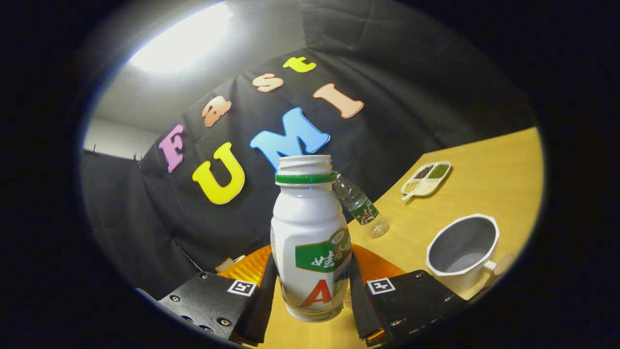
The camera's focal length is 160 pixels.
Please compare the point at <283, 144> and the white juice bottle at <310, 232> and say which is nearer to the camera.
white juice bottle at <310, 232>

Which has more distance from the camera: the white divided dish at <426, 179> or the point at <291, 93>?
point at <291, 93>

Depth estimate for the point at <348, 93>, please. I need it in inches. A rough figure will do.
31

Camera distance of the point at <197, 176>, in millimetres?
744

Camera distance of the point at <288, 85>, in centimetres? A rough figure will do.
82

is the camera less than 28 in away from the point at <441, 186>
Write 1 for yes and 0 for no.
1

